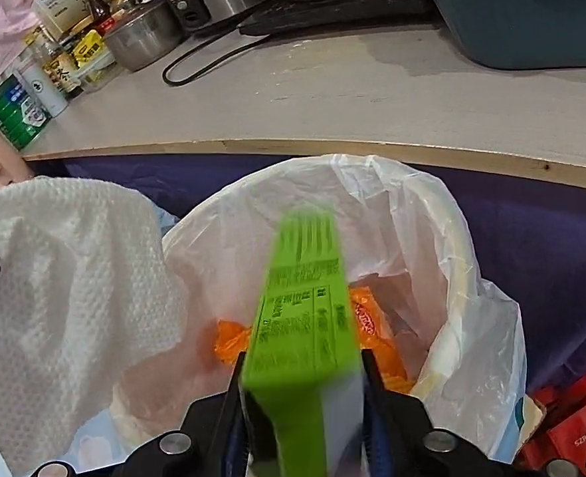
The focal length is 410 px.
measured depth of the point at [171, 361] (metres) = 0.310
viewer distance to the point at [512, 313] (metres) = 0.253
the point at [143, 81]–the point at [512, 313] distance (metres) = 0.720
the point at [143, 81] distance from lens (metres) = 0.707
depth reading for the point at [313, 111] (metres) = 0.347
